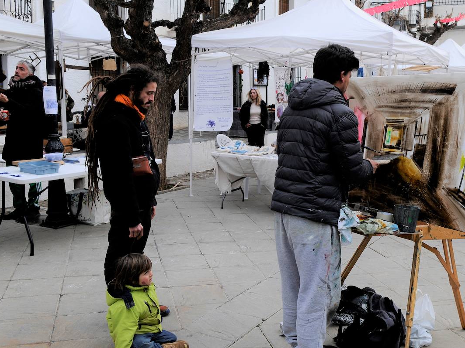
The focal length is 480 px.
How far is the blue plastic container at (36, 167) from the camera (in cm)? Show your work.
Opposite edges: (19, 167), (59, 167)
Actual size ≈ 38.4 cm
Size in the image = 59 - 19 = 40 px
Distance from the camera = focal length · actual size / size in the image = 480 · 38.4 / 40 = 460.8 cm
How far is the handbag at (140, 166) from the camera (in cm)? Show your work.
Opposite edges: (132, 165), (150, 165)
Actual size ≈ 10.7 cm
Size in the image = 150 - 132 = 18 px
Distance from the camera = focal length · actual size / size in the image = 480 · 10.7 / 18 = 285.3 cm
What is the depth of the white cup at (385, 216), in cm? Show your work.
Opposite edges: (376, 214), (393, 218)
Actual size ≈ 10.7 cm
Size in the image = √((393 - 376)² + (218 - 214)²) = 17 px
Distance from the camera = focal length · actual size / size in the image = 480 · 10.7 / 17 = 302.1 cm
